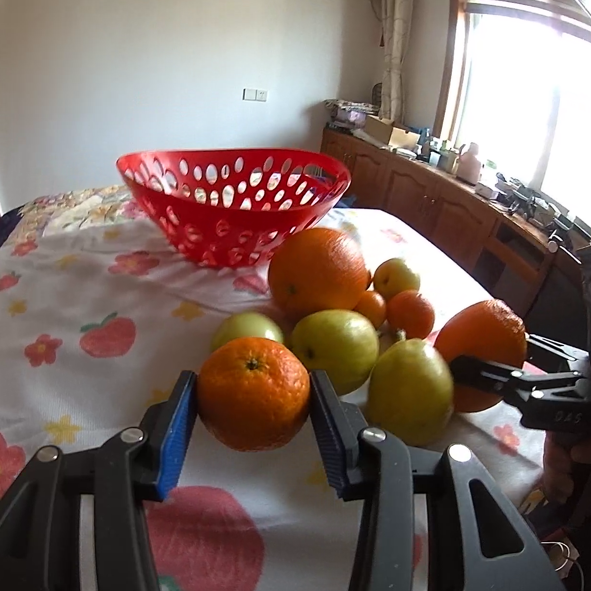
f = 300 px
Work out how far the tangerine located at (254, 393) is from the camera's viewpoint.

approximately 0.095 meters

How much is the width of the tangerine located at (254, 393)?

approximately 0.041 meters

